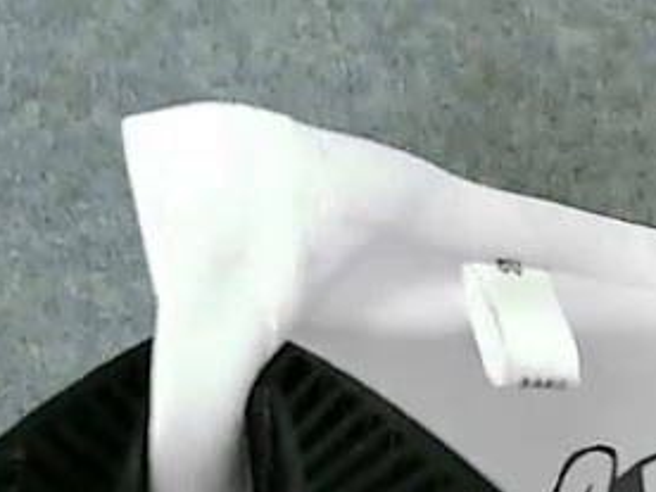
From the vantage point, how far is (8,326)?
0.326 metres

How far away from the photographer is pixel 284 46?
37.2 cm

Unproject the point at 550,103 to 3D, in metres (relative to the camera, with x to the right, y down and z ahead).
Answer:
(0.079, -0.051, 0.388)

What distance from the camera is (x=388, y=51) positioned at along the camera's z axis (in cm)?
38.0

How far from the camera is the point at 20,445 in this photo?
108 millimetres

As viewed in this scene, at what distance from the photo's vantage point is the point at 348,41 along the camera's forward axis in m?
0.377

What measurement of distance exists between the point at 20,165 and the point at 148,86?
50 mm

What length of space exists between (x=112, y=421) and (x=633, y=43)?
0.331 meters

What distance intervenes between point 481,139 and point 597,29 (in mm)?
66

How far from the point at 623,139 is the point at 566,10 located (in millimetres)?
52

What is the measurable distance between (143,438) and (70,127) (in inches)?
9.76

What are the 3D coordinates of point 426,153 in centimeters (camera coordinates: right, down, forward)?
(3.4, -3.2, 37.4)

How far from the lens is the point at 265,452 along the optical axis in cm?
12.7

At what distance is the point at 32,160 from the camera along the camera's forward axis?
13.47 inches

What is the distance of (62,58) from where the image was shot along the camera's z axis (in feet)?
1.159

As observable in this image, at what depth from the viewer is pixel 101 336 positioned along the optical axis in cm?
33.2

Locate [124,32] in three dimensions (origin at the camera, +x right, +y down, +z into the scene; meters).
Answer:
(-0.069, -0.073, 0.360)
